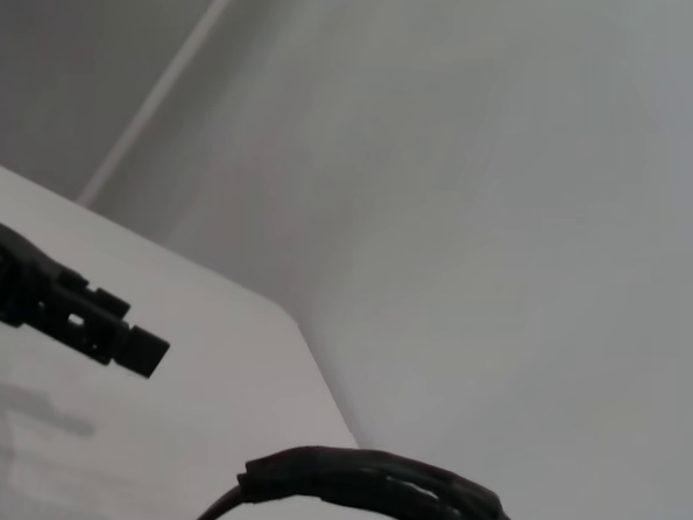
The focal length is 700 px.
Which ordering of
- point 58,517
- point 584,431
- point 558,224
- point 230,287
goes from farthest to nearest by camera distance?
point 230,287, point 558,224, point 584,431, point 58,517

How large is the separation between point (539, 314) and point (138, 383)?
302 mm

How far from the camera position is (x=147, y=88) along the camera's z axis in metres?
1.41

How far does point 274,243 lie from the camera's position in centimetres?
88.1

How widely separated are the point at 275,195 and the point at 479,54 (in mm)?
324

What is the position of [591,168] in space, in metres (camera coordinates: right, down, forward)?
(0.200, -0.075, 0.576)

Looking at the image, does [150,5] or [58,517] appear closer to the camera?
[58,517]

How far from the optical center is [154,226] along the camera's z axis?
1189mm

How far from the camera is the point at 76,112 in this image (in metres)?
1.37

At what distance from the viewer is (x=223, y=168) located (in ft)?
3.56

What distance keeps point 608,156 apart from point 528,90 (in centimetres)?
13.4

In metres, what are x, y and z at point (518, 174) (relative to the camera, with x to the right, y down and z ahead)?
(0.154, -0.077, 0.631)

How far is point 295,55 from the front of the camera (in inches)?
42.00

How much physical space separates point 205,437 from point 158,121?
103.8 centimetres

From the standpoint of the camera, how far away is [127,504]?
0.36 m

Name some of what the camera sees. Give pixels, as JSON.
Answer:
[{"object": "handle", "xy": [375, 479]}]

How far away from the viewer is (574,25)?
0.66 m

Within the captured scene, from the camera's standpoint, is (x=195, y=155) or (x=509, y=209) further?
(x=195, y=155)
